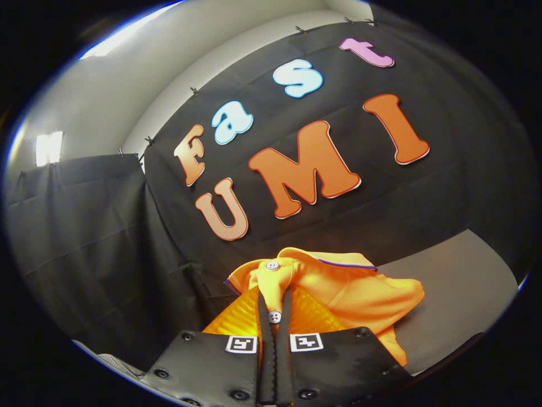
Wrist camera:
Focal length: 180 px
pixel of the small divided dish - Not in frame
the small square black-and-white marker at [241, 343] depth (from camera) - 59mm
point-to-point distance the surface at [156, 196]–the surface at [243, 137] - 838mm
the surface at [154, 124] distance from lens - 1920mm
